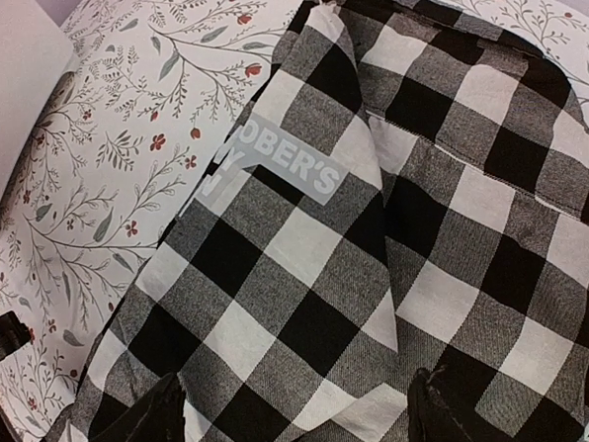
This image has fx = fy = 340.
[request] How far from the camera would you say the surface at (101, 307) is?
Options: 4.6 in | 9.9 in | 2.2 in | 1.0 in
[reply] 9.9 in
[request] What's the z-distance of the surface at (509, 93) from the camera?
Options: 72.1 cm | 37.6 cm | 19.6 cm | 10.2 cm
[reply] 19.6 cm
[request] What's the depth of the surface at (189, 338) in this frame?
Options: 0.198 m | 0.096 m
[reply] 0.198 m
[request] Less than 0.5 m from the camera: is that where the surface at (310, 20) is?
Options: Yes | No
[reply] Yes
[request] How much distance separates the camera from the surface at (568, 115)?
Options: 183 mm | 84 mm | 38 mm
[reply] 183 mm
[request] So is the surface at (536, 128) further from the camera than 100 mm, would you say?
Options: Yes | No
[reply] Yes
